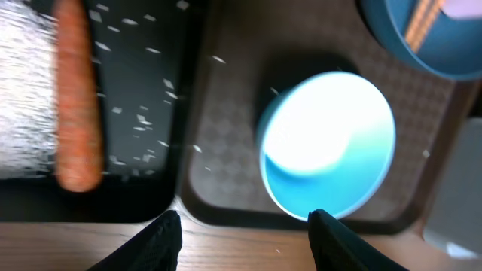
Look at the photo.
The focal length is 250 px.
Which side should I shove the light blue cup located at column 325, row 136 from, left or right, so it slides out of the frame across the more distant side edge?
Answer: right
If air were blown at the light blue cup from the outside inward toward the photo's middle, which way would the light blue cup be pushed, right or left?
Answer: left
